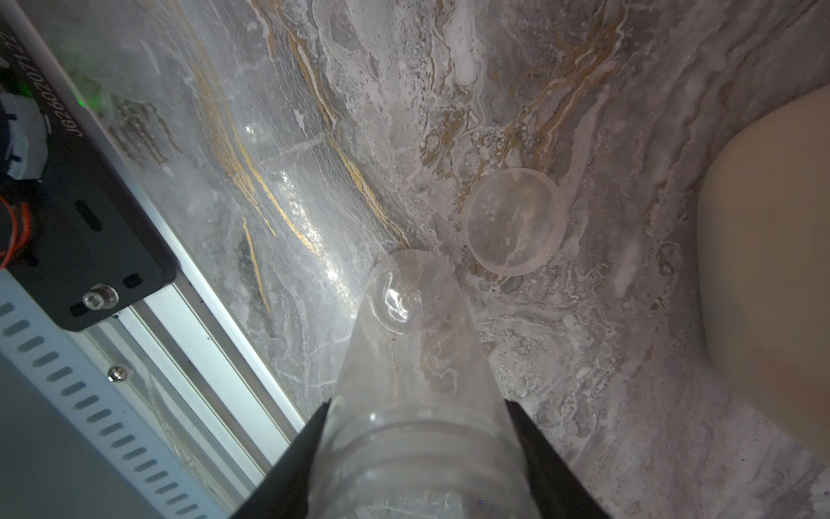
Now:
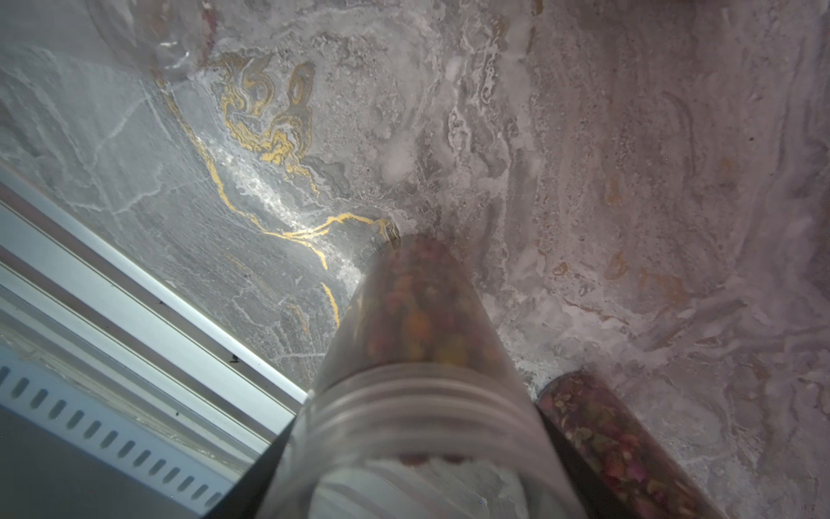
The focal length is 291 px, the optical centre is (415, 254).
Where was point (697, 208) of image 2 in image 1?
[697, 488]
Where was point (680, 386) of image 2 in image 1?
out of view
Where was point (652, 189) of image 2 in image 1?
[674, 471]
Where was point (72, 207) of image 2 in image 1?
[278, 374]
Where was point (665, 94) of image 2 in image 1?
[702, 423]
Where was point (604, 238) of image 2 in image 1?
[633, 490]
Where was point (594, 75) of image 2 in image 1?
[664, 401]
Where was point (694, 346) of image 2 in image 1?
out of view
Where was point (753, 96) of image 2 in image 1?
[752, 438]
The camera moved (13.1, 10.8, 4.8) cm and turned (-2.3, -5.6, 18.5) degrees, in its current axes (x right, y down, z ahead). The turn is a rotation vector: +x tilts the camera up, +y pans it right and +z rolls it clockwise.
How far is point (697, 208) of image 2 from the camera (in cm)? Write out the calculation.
Match in image 1: (697, 488)
Lens distortion: small, but non-square pixels can throw off triangulation
Estimated depth ≈ 16.5 cm
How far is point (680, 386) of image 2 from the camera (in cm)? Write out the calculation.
Match in image 1: out of view, so can't triangulate
Estimated depth ≈ 20.2 cm
